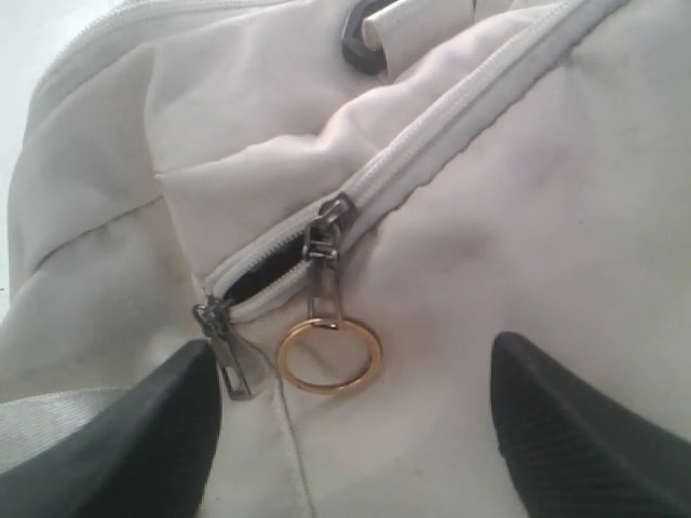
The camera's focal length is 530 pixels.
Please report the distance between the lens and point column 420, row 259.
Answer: Around 6 inches.
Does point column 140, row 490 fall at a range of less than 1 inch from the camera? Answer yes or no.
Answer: No.
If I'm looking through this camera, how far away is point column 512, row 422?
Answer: Around 3 inches.
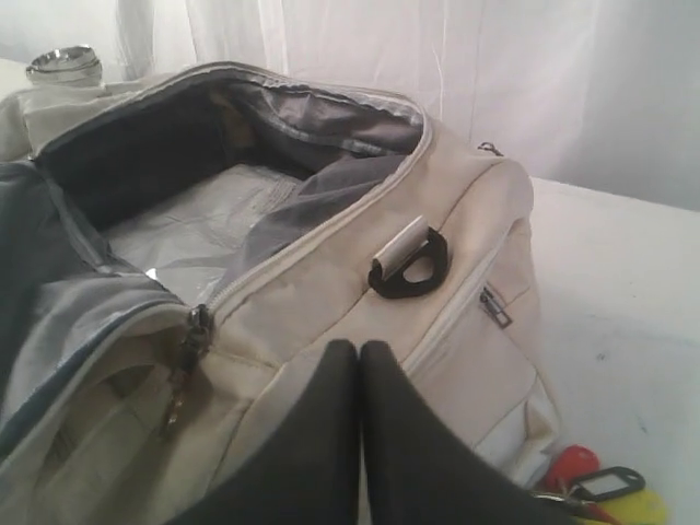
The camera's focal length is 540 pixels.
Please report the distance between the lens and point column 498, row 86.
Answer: Around 31 inches.
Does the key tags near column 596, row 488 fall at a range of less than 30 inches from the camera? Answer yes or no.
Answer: Yes.
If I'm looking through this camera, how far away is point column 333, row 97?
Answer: Around 17 inches.
